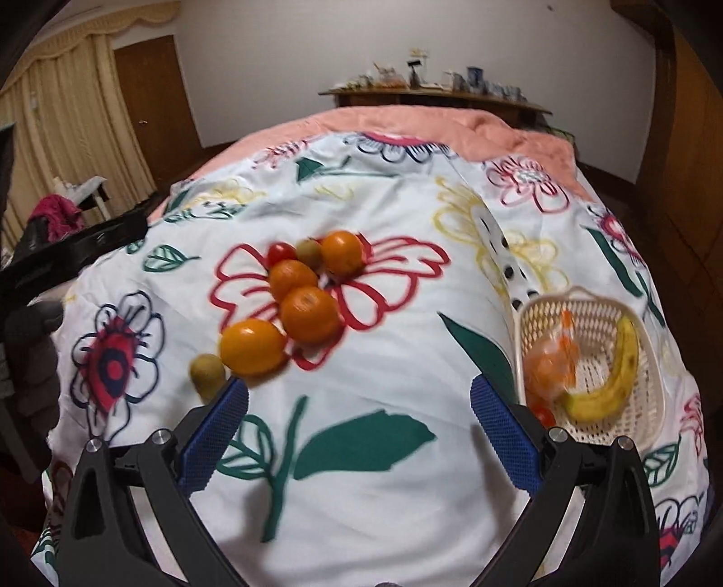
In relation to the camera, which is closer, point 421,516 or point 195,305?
point 421,516

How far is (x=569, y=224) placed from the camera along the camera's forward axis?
0.342 m

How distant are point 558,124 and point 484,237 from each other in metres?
2.954

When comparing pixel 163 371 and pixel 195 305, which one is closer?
pixel 163 371

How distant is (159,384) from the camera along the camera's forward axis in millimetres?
154

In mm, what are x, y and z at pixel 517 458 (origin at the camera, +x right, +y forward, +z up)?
(49, 66, -50)

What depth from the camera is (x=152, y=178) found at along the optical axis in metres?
2.516

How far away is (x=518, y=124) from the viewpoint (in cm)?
176.2

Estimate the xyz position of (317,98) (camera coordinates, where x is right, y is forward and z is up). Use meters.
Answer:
(-0.452, 2.444, 2.176)

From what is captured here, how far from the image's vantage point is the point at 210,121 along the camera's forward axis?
112.63 inches

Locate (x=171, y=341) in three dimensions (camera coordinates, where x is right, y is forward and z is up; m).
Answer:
(-0.146, 0.179, -0.034)

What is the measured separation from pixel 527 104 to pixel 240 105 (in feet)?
10.527

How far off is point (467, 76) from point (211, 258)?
2.791 m

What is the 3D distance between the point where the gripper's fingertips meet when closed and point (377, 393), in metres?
0.018

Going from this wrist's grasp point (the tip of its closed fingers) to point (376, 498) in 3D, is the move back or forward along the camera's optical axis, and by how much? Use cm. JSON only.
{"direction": "back", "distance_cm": 3.5}

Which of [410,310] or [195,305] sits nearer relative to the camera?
[410,310]

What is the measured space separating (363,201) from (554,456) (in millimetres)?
292

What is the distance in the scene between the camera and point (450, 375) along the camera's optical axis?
0.460 feet

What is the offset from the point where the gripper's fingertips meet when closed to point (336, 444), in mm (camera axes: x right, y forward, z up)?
(-12, -10, -33)

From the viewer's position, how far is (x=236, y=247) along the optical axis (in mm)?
258

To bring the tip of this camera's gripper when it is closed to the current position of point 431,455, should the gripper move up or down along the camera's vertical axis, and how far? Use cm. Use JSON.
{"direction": "down", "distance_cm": 3.3}

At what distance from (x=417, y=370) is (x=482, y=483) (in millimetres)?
71

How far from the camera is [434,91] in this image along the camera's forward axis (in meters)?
1.759

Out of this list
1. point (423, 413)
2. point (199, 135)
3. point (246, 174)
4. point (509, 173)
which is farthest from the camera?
point (199, 135)

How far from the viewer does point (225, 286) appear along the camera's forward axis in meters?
0.225

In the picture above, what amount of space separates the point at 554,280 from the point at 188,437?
0.385m

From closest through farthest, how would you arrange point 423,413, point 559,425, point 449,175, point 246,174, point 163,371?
point 423,413 → point 163,371 → point 559,425 → point 449,175 → point 246,174
